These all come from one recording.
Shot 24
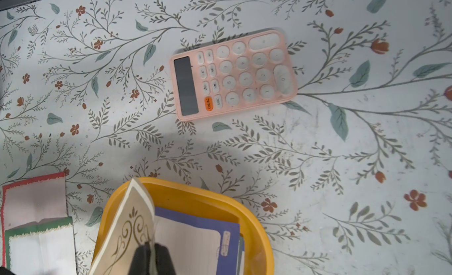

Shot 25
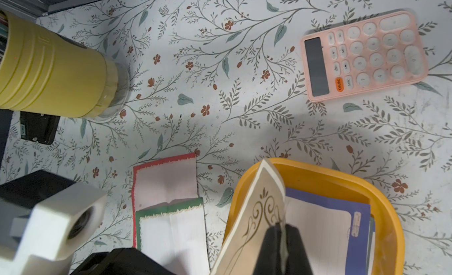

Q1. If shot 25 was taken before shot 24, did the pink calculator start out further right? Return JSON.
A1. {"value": "yes"}

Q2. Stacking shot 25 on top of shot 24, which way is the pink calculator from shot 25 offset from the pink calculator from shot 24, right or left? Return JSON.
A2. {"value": "right"}

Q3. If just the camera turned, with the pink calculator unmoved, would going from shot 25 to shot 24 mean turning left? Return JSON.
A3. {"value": "no"}

